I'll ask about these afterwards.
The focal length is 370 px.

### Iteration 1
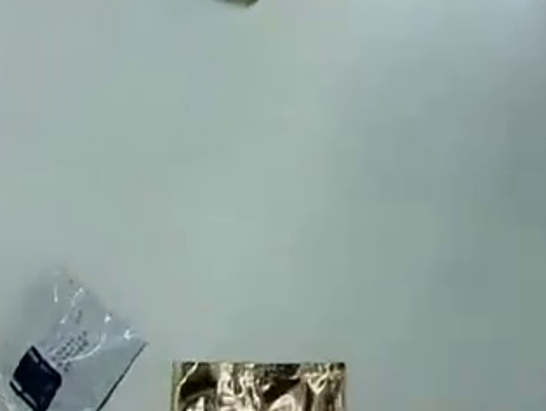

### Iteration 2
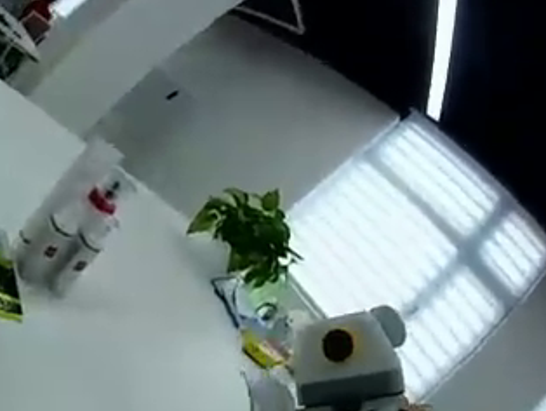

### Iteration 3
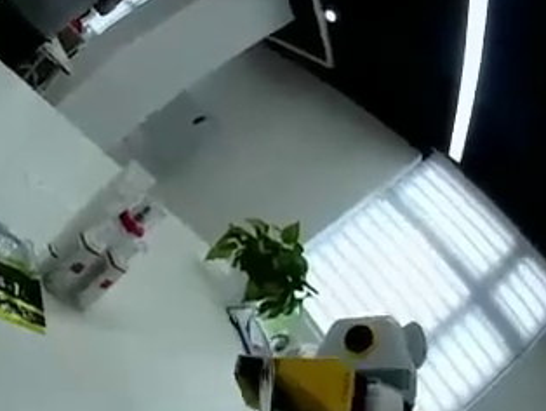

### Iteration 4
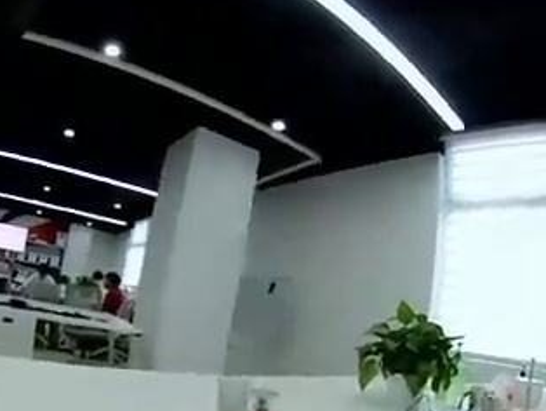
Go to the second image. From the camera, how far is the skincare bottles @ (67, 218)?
Depth: 37.7 cm.
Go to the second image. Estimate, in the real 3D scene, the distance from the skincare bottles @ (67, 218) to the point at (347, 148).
~275.5 cm
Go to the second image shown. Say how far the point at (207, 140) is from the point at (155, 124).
Estimated: 61.0 cm.
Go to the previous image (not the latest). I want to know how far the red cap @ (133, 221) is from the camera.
The depth is 44.1 cm.
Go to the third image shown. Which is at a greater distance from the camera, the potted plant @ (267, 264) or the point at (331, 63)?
That would be the point at (331, 63).
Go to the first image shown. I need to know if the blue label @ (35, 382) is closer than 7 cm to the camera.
no
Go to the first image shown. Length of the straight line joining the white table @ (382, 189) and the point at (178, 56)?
Looks like 13.7 cm.
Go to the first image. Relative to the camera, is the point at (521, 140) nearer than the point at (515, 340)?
no
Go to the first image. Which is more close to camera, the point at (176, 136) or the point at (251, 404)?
The point at (251, 404).
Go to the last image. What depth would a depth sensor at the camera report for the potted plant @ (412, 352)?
Approximately 108.1 cm.
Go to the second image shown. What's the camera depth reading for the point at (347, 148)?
The point at (347, 148) sits about 295.8 cm away.
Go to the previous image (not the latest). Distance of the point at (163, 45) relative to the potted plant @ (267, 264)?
Around 221.2 cm.
